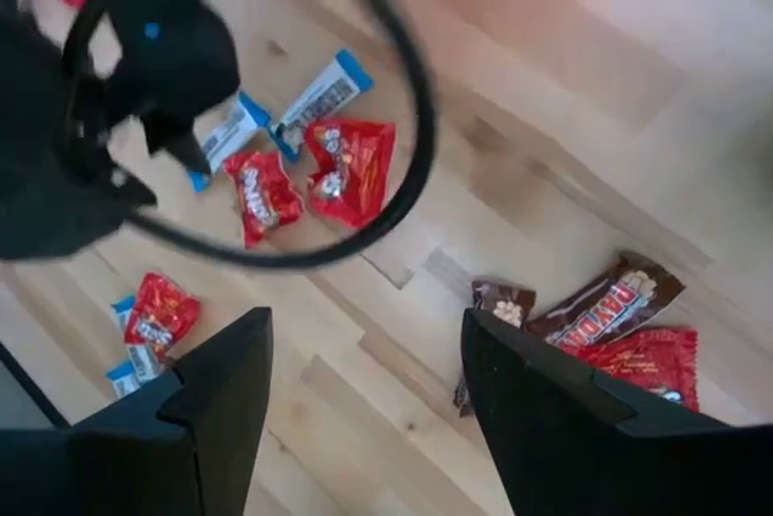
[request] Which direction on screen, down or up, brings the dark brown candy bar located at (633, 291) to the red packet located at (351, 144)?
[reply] up
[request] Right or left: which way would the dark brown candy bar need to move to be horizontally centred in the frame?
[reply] left
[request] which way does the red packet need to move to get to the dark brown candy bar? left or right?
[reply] right
